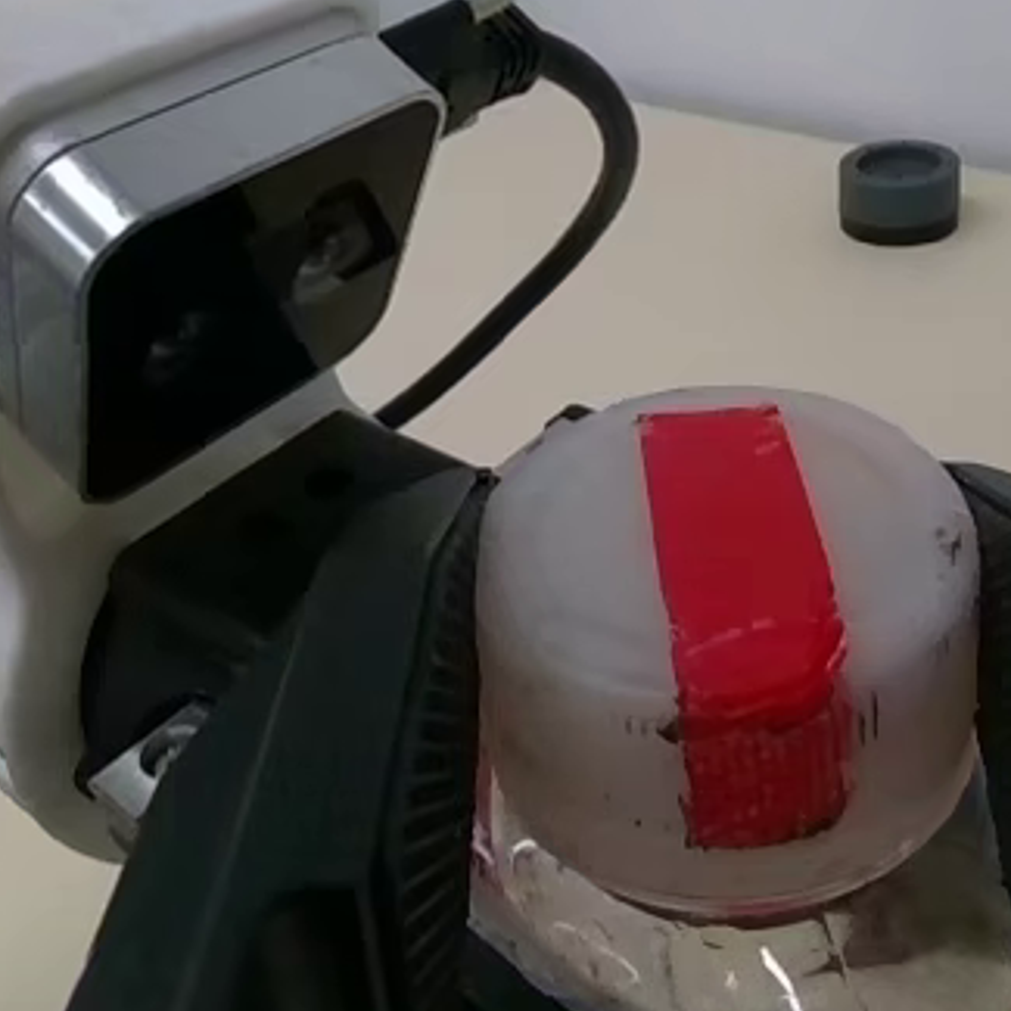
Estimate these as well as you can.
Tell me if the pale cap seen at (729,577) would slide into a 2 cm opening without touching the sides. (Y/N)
N
